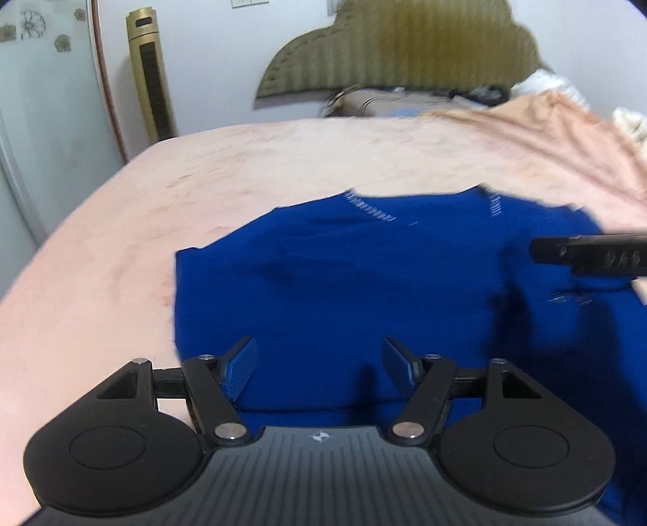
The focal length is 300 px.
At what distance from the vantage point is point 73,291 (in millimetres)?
243

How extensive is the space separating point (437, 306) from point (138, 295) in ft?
0.815

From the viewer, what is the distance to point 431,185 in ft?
1.188

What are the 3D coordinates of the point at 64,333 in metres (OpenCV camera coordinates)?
(-0.236, 0.059, 0.200)

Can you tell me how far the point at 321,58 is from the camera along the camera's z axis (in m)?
1.136

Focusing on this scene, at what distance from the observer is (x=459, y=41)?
3.678 feet

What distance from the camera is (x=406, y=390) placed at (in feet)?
0.332

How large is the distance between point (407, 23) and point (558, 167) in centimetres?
118.6

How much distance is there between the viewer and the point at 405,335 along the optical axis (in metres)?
0.187

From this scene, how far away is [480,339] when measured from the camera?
17.9 centimetres

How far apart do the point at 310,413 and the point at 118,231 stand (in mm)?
333

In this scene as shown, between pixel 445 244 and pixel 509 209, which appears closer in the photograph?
pixel 445 244

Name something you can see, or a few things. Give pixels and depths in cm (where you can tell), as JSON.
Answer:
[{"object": "pink bed cover", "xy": [121, 243], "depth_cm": 30.3}, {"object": "olive padded headboard", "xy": [404, 45], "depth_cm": 113.0}, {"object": "dark blue sweater", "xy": [364, 283], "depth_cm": 22.4}, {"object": "gold tower fan", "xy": [152, 77], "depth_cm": 86.2}, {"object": "glass wardrobe door", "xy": [45, 121]}]

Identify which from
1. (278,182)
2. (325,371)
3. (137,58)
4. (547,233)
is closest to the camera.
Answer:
(325,371)

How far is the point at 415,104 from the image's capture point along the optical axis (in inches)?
37.50

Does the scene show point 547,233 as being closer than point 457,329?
No

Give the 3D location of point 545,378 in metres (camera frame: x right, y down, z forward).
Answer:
(0.149, 0.072, 0.148)

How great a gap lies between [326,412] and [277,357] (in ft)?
0.155
